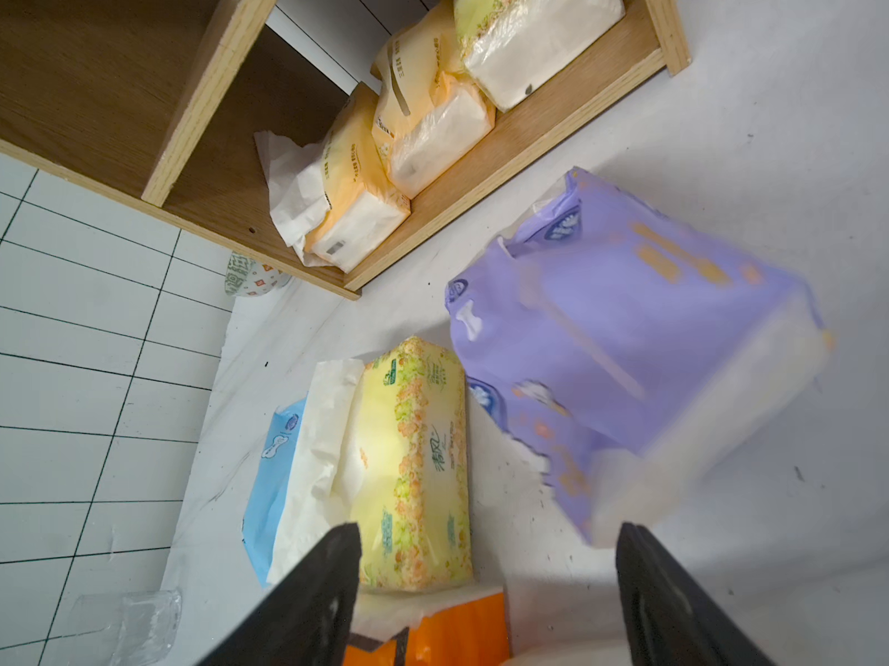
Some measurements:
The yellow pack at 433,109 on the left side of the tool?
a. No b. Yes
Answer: b
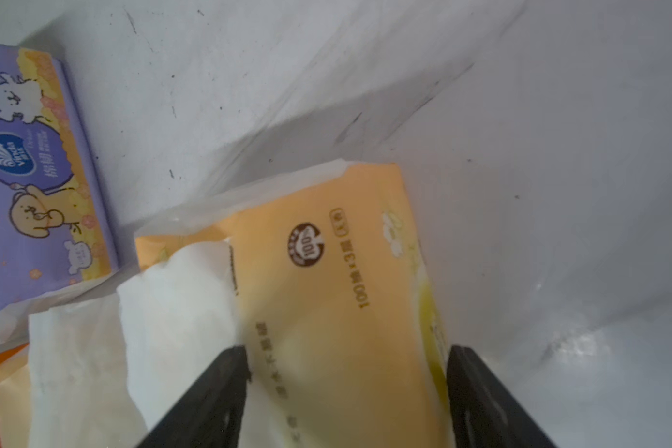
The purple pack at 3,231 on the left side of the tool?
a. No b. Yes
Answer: b
